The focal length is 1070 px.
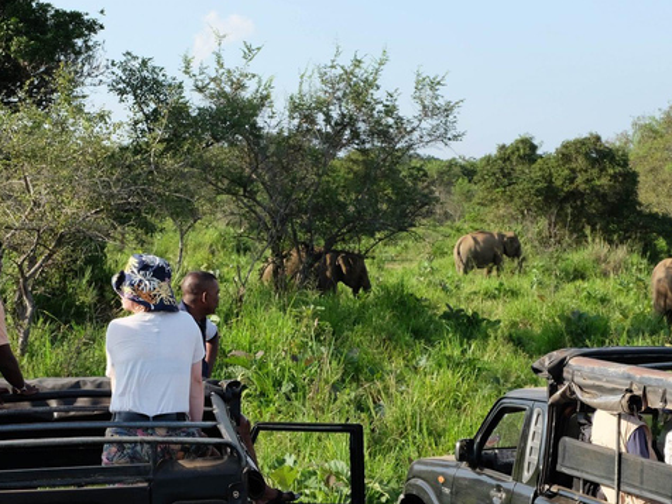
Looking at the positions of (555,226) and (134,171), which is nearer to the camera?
(134,171)

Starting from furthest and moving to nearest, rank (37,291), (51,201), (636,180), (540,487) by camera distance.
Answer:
(636,180)
(37,291)
(51,201)
(540,487)

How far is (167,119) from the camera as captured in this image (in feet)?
47.6

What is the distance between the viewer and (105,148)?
1166 centimetres

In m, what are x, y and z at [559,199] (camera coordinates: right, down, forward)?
(5.34, -1.25, 25.78)

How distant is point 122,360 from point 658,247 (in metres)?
22.5

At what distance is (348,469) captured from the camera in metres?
7.58

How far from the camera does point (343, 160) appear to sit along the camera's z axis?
15.8 metres

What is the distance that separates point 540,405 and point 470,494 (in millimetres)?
808

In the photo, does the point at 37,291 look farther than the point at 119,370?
Yes

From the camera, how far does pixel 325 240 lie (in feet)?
52.4

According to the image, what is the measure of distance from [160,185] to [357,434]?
882cm

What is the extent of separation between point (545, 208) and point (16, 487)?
23.2 m

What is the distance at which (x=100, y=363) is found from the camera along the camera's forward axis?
1084cm

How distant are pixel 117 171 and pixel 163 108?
306cm

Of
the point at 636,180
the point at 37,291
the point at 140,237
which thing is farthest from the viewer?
the point at 636,180

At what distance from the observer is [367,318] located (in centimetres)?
1327

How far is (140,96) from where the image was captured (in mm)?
14985

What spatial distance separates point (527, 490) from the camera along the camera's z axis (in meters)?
5.80

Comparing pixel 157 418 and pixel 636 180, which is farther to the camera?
pixel 636 180

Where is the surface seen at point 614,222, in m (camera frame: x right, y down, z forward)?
(6.52, -0.70, 25.29)

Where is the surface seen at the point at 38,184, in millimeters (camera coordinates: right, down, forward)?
(-3061, -698, 11001)

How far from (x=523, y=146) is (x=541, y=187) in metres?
2.61
